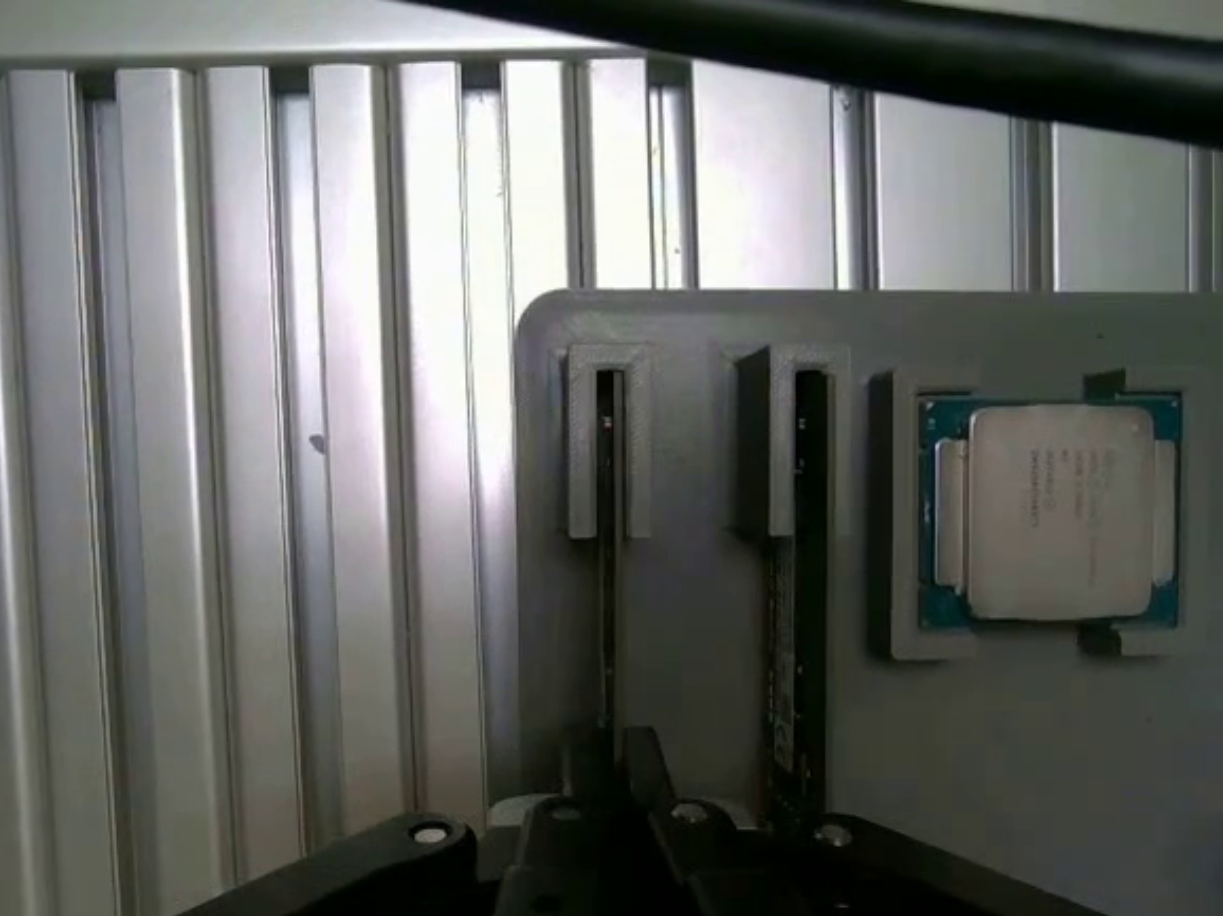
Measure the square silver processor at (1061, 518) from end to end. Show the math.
True size ≈ 4.2 cm
Edge pixels: (1061, 405), (1061, 618)
Size in the image = 618 - 405 = 213 px
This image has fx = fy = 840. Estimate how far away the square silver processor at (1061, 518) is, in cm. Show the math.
Depth = focal length * true size / size in the image = 840 * 4.2 / 213 = 16.6 cm
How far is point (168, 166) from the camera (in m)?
0.174
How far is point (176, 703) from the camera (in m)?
0.178
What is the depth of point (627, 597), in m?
0.172
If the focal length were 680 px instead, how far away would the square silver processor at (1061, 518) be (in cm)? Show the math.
Depth = focal length * true size / size in the image = 680 * 4.2 / 213 = 13.4 cm
